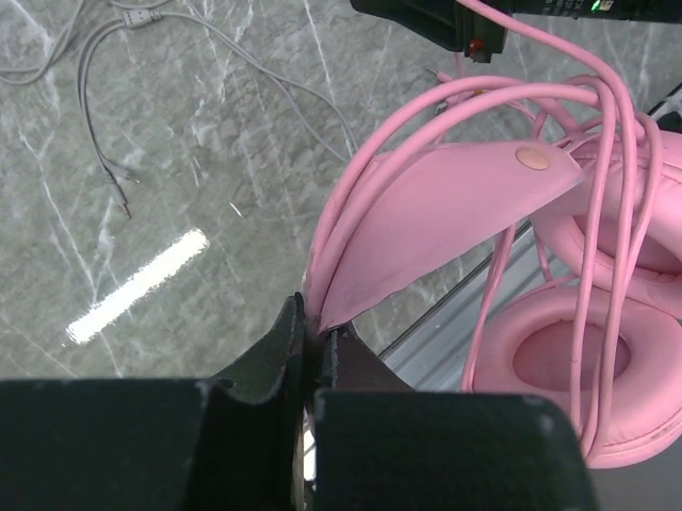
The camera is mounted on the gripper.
What depth would a depth sensor at the camera report for the spot at pixel (130, 372)?
395 mm
I'm wondering how far the spot at pixel (529, 115) is from the spot at pixel (676, 346).
356 mm
Would the spot at pixel (676, 346) be more than 260 mm from the camera in this shot? Return a boolean.
False
I need to know: is the spot at pixel (572, 250) over 110 mm from the camera? Return a boolean.
True
How far does the spot at pixel (265, 191) lie from the point of view of this shot?
422 mm
Need depth of the spot at pixel (529, 115) from the camera.
474 mm
What is the distance between the camera and the spot at pixel (630, 224)?
152 mm
Report the point-to-point distance between the spot at pixel (133, 105) and the spot at pixel (130, 372).
256 mm
